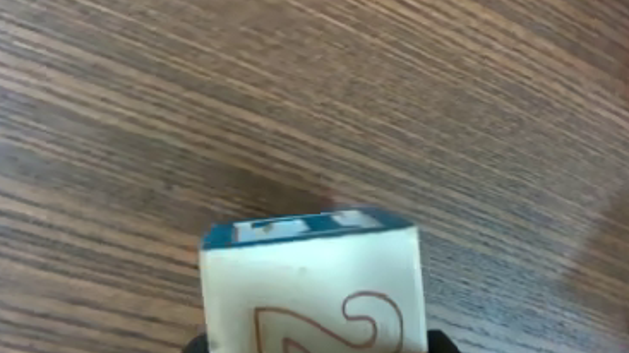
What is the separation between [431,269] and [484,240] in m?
0.01

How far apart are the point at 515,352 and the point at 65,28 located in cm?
11.5

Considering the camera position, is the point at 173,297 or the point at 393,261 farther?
the point at 173,297

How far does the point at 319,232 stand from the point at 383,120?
41 millimetres

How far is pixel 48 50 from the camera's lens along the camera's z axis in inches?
3.73

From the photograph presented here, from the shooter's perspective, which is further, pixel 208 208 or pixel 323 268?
pixel 208 208

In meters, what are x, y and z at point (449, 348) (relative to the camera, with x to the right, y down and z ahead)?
(0.021, 0.027, 0.086)

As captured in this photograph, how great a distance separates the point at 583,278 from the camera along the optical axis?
0.442 feet

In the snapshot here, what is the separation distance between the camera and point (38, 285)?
94 millimetres

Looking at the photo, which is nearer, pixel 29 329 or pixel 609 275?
pixel 29 329

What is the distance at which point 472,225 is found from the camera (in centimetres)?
12.4

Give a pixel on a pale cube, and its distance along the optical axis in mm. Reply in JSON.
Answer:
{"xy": [312, 329], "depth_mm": 79}

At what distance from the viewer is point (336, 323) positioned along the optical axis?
0.08 meters

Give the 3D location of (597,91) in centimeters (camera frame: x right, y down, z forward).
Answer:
(7.0, -2.1, 13.7)

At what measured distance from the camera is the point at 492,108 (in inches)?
4.96

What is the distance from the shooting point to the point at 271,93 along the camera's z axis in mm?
108

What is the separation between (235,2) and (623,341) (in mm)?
124

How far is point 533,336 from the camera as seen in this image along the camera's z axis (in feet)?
0.42
